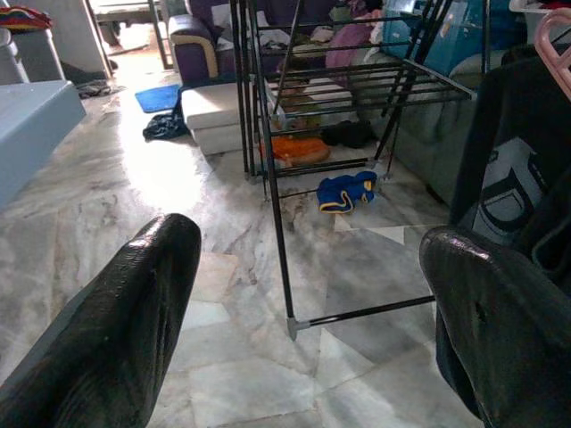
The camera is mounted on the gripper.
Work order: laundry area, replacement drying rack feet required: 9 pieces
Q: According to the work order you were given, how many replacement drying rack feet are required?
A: The work order requires 9 pieces.
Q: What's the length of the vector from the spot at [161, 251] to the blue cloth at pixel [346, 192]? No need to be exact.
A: 1.34 metres.
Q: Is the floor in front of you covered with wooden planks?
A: No, the floor is covered with marble-like stone tiles.
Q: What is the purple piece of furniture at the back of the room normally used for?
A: Sitting on
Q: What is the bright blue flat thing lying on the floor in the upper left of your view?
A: A floor mat
